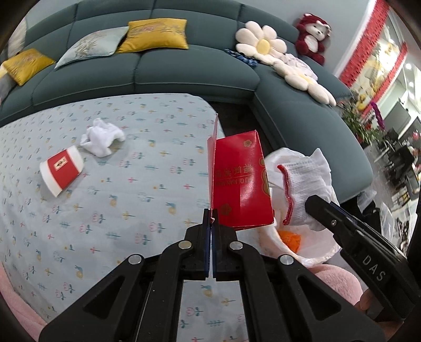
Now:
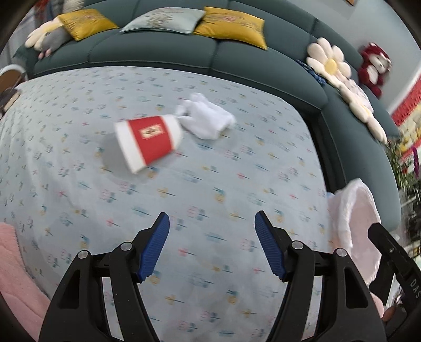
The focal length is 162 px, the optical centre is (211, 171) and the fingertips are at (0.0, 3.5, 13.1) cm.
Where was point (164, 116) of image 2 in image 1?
[68, 148]
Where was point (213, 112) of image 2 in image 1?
[104, 133]
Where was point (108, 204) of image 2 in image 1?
[47, 224]
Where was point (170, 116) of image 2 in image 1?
[72, 147]
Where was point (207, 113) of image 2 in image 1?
[99, 135]
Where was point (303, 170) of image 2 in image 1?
[202, 157]
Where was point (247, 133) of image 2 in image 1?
[140, 139]
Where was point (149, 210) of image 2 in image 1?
[69, 222]
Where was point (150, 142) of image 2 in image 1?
[61, 172]
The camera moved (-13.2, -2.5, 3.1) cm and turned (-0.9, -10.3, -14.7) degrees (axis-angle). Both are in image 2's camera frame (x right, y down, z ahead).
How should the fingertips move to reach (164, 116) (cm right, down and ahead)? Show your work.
Match in image 1: (68, 148)
Lens distortion: too large to triangulate
Depth by eye ≈ 21.8 cm
Right of the camera ≈ -6.7 cm
Down from the camera ≈ -7.8 cm
From the fingertips = (right, down, depth) - fingertips = (-6.7, -7.8, 21.8) - (0.0, 3.5, 13.1) = (-6.7, -11.3, 8.7) cm
Between the fingers? no
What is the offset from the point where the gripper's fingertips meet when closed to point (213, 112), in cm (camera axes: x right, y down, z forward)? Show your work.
Match in image 1: (104, 133)
Lens distortion: too large to triangulate
Depth by eye ≈ 24.6 cm
Right of the camera ≈ 0.4 cm
Down from the camera ≈ -9.2 cm
From the fingertips = (right, down, depth) - fingertips = (0.4, -9.2, 24.6) - (0.0, 3.5, 13.1) = (0.4, -12.7, 11.5) cm
Between the fingers? no
